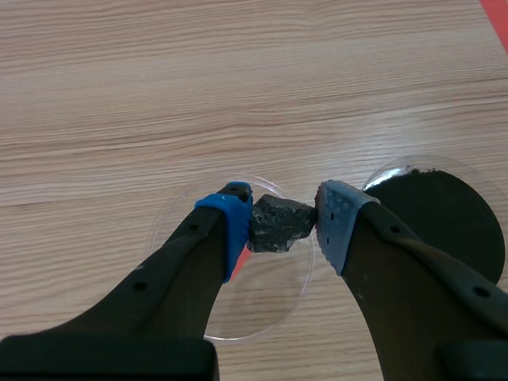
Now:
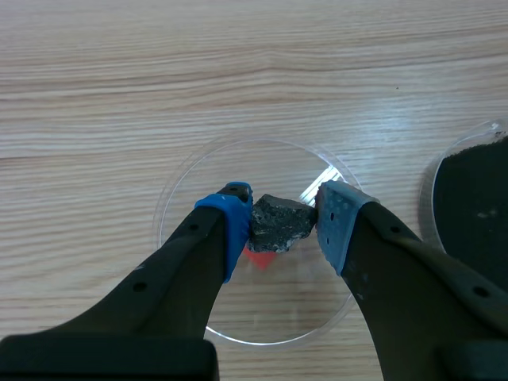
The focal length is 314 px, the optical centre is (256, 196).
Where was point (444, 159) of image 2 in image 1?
[367, 189]
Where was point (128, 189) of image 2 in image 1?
[125, 224]
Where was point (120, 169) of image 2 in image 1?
[118, 208]
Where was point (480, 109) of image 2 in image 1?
[395, 149]
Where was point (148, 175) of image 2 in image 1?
[140, 212]
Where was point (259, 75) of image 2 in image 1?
[225, 130]
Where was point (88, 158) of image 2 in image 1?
[93, 201]
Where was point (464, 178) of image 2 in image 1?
[383, 202]
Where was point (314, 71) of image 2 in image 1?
[268, 126]
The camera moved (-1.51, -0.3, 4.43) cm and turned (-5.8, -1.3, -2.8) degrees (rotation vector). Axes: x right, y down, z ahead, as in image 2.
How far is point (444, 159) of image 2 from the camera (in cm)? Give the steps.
Same point in image 1: (367, 189)
Lens distortion: small
Without the rotation = (367, 189) rotated by (5.8, 1.3, 2.8) degrees = (377, 163)
Disparity in x = 377 - 444 = -67 px
Pixels from centre = 377 - 256 = 121 px
Depth = (focal length * move right - pixels from centre * move ahead) / disparity = (314 * (-1.51) - 121 * 4.43) / (-67) = (-474.14 - 536.03) / (-67) = -1010.17 / (-67) = 15.1 cm
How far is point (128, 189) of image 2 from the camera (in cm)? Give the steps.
Same point in image 1: (125, 224)
Lens distortion: small
Without the rotation = (125, 224) rotated by (5.8, 1.3, 2.8) degrees = (133, 186)
Disparity in x = 133 - 128 = 5 px, too small to triangulate
Estimated depth ~ 15.1 cm
